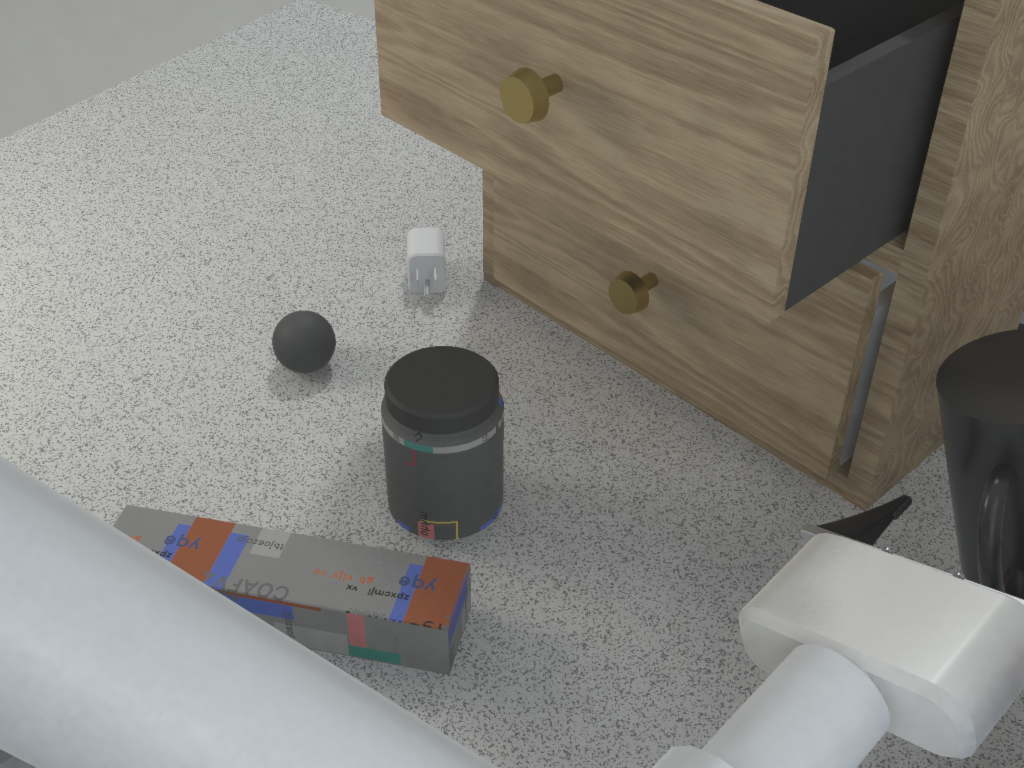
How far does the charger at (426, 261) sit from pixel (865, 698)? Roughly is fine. Around 514mm.
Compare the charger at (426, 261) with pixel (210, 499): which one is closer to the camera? Pixel (210, 499) is nearer.
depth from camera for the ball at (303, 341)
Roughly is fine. 829mm.
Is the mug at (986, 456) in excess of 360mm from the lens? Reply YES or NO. YES
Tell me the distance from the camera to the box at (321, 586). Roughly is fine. Depth: 660mm.
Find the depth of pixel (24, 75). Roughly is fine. Roughly 2646mm.
